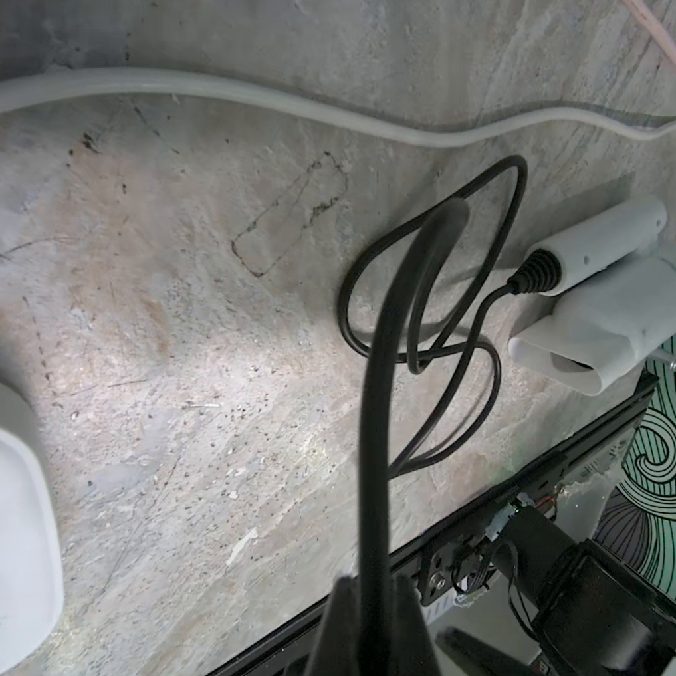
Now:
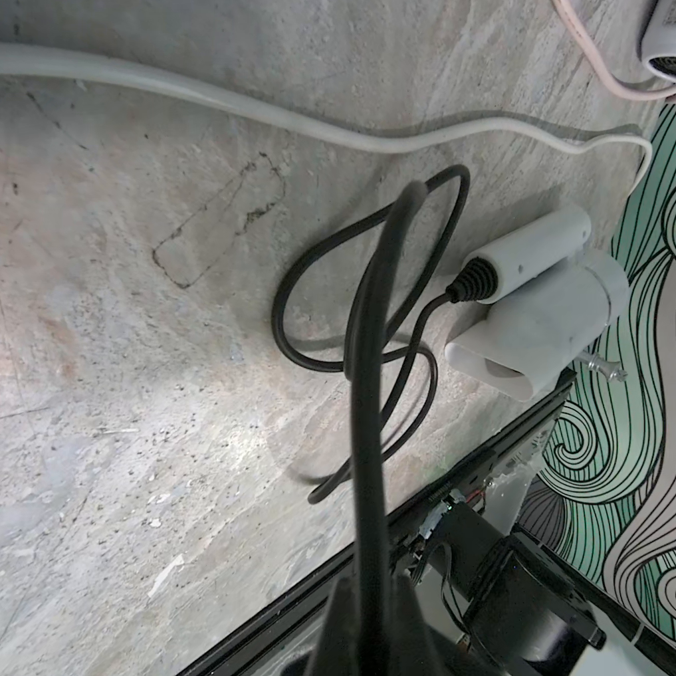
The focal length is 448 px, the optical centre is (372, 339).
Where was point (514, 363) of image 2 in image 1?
[583, 357]
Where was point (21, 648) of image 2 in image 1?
[122, 597]
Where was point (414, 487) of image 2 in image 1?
[479, 487]
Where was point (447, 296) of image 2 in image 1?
[508, 288]
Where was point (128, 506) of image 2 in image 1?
[210, 476]
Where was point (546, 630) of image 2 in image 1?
[626, 637]
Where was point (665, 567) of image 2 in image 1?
out of view
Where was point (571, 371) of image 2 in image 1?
[652, 376]
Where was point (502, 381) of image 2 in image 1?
[569, 376]
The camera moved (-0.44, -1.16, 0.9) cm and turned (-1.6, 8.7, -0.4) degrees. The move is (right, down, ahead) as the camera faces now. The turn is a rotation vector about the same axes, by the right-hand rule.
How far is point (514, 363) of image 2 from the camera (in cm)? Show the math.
In image 1: (583, 357)
Lens distortion: small
With the camera's turn undone = (583, 357) rotated by (1.6, -8.7, 0.4) degrees = (505, 345)
Disparity in y = 345 - 363 = -18 px
Pixels from centre = 345 - 339 = 6 px
Depth = (focal length × move down - pixels from centre × move ahead) / disparity = (448 × (-1.16) - 6 × 0.9) / (-18) = (-519.68 - 5.4) / (-18) = -525.08 / (-18) = 29.2 cm
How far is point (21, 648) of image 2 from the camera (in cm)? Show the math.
In image 1: (122, 597)
Lens distortion: small, but non-square pixels can throw off triangulation
Depth ≈ 17.7 cm
